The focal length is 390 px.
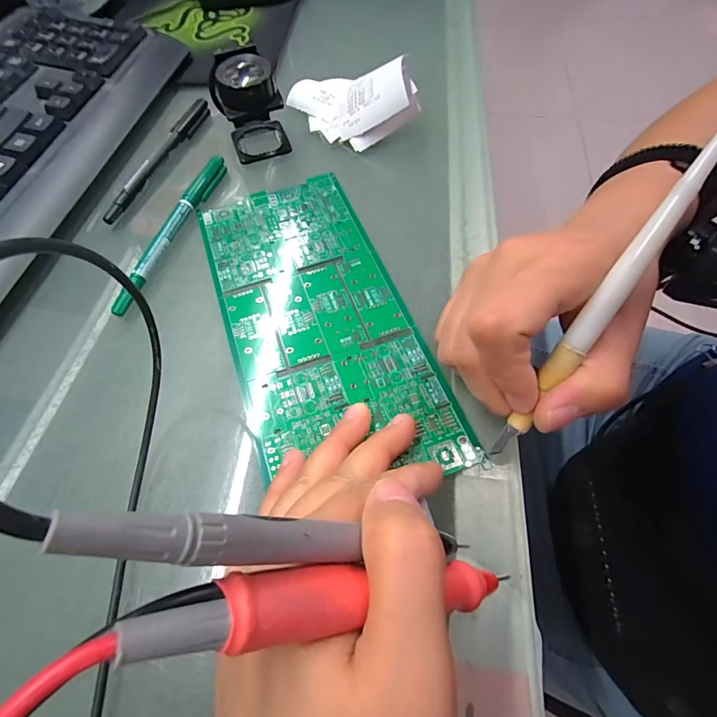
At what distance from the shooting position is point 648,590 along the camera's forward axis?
29.5 centimetres

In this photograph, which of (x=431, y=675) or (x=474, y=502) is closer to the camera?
(x=431, y=675)

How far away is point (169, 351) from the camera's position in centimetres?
21.1

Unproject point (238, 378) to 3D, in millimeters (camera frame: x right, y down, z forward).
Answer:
(-65, 10, 203)

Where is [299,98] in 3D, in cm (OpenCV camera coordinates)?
(-5.0, -21.7, 31.8)

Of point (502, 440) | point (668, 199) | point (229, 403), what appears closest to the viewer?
point (668, 199)

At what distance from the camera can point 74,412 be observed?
0.195m

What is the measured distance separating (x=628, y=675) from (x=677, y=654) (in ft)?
0.162

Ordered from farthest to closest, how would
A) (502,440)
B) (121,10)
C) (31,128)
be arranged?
(121,10) → (31,128) → (502,440)

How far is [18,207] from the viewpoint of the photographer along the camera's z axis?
9.53 inches

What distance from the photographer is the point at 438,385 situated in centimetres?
20.1

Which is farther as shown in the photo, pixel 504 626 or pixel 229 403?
pixel 229 403

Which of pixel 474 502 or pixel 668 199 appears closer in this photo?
pixel 668 199

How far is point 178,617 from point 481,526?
0.467 feet

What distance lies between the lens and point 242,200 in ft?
0.875

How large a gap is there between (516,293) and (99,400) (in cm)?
20.7

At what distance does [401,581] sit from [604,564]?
1.034 ft

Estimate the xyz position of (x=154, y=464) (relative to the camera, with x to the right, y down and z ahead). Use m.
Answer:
(-0.099, 0.051, 0.183)

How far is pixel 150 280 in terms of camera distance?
0.762ft

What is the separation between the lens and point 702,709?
27.5cm

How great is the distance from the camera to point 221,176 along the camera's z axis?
0.278 m

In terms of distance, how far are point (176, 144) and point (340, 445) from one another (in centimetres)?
27.5

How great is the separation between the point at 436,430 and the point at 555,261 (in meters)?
0.089
